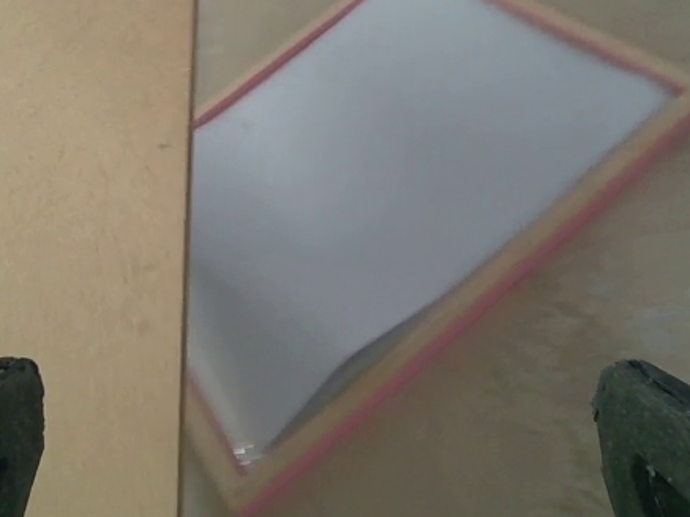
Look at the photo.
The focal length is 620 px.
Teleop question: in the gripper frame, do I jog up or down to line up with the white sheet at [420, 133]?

down

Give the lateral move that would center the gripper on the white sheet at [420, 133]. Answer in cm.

8.3 cm to the right

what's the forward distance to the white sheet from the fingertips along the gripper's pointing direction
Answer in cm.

approx. 41.8 cm

